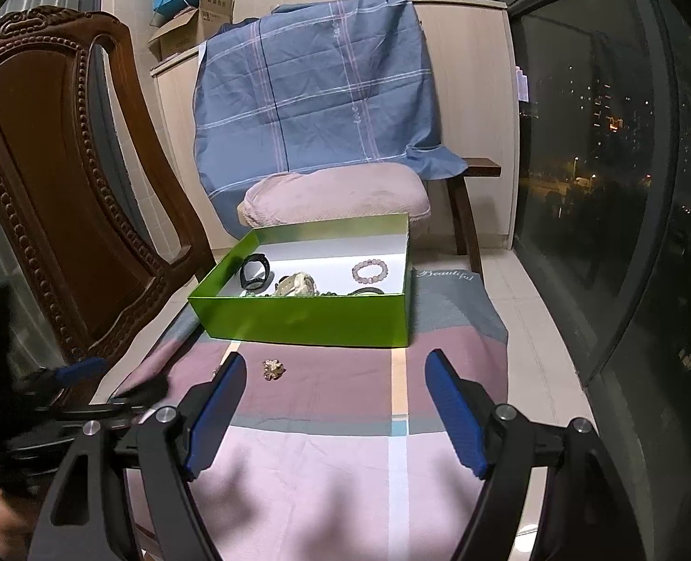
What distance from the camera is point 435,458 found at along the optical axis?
0.196m

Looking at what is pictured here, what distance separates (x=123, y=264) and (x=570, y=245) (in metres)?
1.123

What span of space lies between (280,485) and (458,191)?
91.4 cm

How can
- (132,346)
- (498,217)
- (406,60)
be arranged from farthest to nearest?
1. (498,217)
2. (406,60)
3. (132,346)

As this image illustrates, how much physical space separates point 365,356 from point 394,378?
4.5 centimetres

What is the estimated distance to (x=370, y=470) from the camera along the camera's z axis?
0.200 m

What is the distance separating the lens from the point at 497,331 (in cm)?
32.2

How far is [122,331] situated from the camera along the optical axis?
0.278 m

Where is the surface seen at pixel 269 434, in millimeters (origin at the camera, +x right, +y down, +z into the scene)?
(-71, 146, 242)

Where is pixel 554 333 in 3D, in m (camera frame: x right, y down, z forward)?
(0.688, 0.174, 0.766)

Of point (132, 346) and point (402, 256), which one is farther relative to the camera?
point (402, 256)

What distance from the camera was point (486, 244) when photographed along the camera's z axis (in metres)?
1.206

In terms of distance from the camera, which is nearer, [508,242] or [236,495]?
[236,495]

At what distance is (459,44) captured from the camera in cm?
73.8

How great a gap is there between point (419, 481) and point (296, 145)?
1069 mm

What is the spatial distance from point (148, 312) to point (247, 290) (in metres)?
0.171

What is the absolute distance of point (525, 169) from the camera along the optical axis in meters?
0.968

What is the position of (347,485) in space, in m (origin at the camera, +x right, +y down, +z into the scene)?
(0.002, 0.164, 0.191)

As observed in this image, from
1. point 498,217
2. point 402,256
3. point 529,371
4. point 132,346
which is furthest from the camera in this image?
point 498,217

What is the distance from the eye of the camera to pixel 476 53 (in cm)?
74.6

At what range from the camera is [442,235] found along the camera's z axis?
121.3 cm

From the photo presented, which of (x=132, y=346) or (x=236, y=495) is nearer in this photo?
(x=236, y=495)

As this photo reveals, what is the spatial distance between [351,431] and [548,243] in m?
1.040
